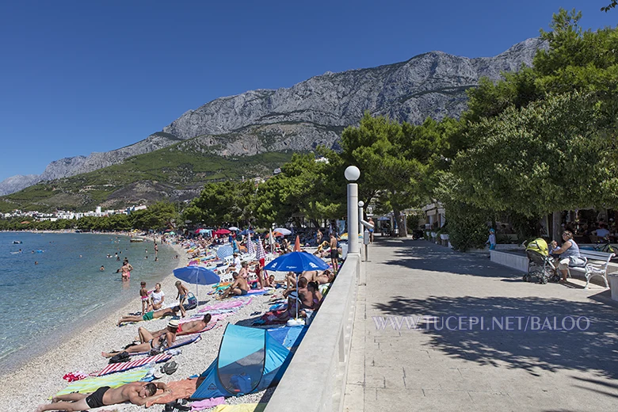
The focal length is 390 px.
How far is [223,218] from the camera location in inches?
2121

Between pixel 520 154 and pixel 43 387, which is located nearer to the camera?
pixel 43 387

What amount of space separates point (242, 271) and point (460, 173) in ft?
28.5

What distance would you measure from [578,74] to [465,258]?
7.06 meters

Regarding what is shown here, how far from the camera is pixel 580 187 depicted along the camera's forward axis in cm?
979

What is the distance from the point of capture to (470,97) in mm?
16969

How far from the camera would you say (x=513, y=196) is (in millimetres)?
11086

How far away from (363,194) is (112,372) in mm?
22410

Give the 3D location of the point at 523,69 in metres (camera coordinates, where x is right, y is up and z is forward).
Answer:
(8.29, 5.29, 14.95)

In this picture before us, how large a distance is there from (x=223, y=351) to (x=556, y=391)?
3.96 metres

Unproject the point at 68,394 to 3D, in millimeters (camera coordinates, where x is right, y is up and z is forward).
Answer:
(-4091, -3201, 6574)

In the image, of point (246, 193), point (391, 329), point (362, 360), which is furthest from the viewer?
point (246, 193)

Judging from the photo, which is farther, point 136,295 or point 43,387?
point 136,295

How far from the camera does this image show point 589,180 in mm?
9719

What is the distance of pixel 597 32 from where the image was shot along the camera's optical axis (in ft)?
44.8

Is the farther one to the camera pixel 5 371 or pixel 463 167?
pixel 463 167

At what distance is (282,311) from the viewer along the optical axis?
31.3ft

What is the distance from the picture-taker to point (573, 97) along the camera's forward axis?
1038 cm

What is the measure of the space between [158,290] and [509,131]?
12.4 metres

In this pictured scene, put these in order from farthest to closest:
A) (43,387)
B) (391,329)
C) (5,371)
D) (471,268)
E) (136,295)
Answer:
(136,295)
(471,268)
(5,371)
(43,387)
(391,329)

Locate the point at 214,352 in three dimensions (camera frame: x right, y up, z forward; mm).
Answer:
(-1956, -3020, 7984)

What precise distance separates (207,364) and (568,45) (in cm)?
1539

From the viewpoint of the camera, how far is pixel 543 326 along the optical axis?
5.29 meters
